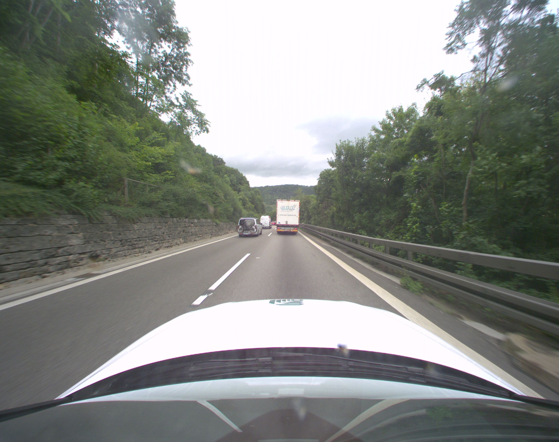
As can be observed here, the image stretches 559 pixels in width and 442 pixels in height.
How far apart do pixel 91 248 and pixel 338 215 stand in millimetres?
32491

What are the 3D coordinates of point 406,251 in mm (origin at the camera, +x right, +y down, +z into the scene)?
(3358, 866, 5697)

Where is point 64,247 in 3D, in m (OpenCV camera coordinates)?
(-6.48, 0.82, 6.19)

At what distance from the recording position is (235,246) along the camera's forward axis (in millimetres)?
12458

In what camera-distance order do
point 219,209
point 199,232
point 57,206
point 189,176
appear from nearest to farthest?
point 57,206
point 199,232
point 189,176
point 219,209

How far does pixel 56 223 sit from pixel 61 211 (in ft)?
1.46

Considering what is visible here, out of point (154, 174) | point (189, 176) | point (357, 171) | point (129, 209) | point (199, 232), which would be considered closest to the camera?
point (129, 209)

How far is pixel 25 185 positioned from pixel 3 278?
3831 mm

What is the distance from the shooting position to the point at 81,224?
6.95 metres

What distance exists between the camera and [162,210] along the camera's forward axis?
1165 centimetres

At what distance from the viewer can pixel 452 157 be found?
1107 centimetres

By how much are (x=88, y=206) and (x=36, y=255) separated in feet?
7.73

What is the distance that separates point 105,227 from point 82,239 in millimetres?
1081

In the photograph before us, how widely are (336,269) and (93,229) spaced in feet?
27.5

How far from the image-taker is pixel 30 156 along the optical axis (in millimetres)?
5888

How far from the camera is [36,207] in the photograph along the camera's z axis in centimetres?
563

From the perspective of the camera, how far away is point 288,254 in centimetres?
945

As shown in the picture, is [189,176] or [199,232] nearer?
[199,232]

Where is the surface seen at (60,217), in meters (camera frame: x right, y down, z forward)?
(-6.65, -0.06, 6.23)

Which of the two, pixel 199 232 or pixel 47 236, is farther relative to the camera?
pixel 199 232

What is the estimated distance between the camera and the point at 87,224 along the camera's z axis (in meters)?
7.11

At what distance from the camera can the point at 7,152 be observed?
5520 millimetres

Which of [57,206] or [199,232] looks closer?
[57,206]
